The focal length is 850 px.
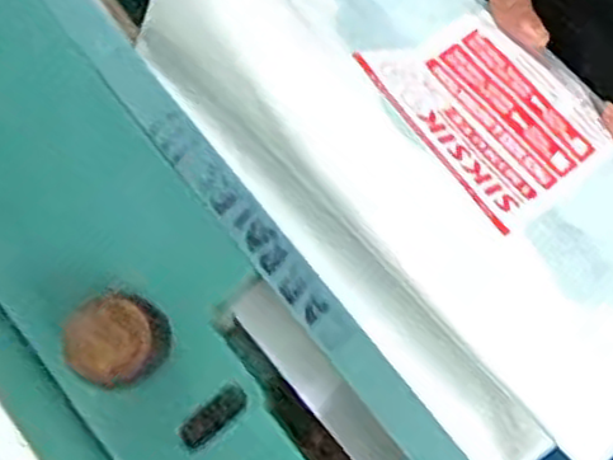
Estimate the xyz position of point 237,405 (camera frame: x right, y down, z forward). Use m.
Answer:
(-0.024, 0.065, 0.323)

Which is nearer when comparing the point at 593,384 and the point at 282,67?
the point at 593,384

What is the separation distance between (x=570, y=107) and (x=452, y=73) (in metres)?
0.060

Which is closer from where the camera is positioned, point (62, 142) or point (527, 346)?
point (527, 346)

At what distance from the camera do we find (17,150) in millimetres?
356

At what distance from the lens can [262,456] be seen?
31.8 centimetres

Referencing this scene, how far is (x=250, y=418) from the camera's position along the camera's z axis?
321 mm

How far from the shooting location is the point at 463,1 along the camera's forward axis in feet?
1.316

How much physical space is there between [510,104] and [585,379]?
0.430 ft

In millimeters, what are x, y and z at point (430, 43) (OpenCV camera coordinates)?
(58, -87, 389)

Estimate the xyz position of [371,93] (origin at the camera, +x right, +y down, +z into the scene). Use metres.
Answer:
(0.027, -0.056, 0.347)

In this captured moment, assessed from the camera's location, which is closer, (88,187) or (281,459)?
(281,459)

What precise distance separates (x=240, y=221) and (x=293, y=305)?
3.9 centimetres

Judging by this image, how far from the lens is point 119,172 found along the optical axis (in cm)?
35.1

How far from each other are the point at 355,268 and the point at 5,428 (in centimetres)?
14.8

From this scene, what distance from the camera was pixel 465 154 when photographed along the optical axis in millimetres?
341

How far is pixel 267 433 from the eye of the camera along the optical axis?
32.0cm

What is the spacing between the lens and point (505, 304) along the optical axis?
0.325 m

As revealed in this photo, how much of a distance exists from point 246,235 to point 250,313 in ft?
0.148

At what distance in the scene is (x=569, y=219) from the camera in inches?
13.69

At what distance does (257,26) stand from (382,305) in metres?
0.128
